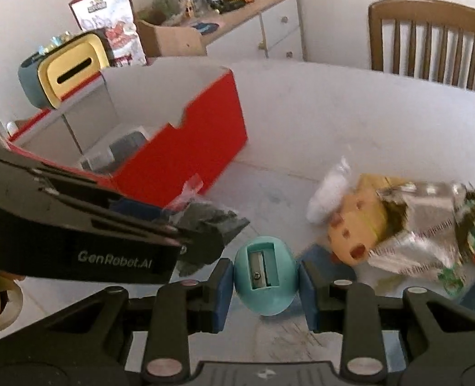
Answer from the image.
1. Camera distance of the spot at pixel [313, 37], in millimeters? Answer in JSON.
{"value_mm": 1201}
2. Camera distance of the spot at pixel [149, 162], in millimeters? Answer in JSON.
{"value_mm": 316}
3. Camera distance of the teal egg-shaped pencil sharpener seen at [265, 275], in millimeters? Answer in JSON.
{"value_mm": 135}
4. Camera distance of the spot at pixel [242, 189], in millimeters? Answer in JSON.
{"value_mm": 397}
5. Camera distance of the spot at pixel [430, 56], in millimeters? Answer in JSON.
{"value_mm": 920}
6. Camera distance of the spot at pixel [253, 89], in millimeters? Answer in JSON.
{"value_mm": 577}
